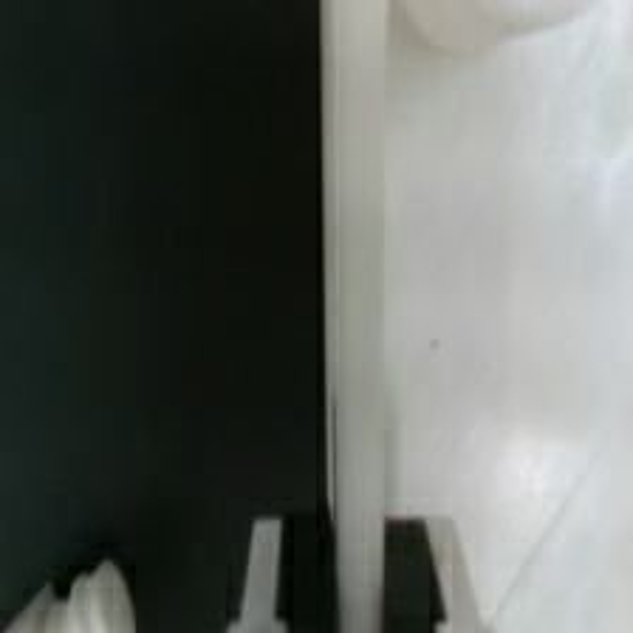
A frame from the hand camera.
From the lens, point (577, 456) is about 15 cm away.
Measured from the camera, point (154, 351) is 17 cm away.
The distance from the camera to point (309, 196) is 17 cm.
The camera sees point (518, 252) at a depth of 15 cm.
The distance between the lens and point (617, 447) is 16 cm.
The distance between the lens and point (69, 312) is 16 cm.
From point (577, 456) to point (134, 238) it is 16 cm.
